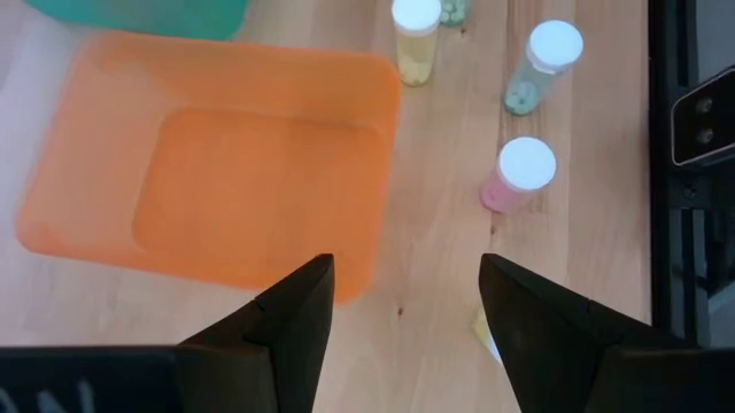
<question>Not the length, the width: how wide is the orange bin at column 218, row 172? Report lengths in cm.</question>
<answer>19.4 cm</answer>
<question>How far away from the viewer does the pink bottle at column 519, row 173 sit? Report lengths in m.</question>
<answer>0.177 m</answer>
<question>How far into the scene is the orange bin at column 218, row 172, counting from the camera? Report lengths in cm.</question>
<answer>25.8 cm</answer>
